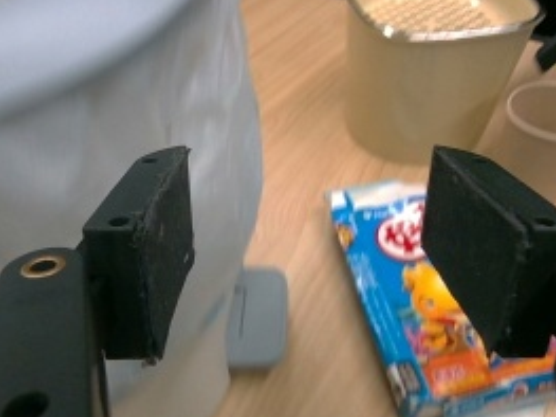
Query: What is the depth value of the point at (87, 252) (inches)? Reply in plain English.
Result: The distance between the lens and the point at (87, 252) is 2.8 in.
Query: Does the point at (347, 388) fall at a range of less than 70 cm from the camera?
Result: Yes
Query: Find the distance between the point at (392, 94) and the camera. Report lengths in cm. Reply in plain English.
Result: The point at (392, 94) has a depth from the camera of 37.6 cm.
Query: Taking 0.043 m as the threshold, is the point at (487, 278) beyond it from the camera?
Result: Yes
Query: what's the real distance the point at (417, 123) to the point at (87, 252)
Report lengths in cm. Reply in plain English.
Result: The actual distance between the point at (417, 123) and the point at (87, 252) is close to 35.7 cm.
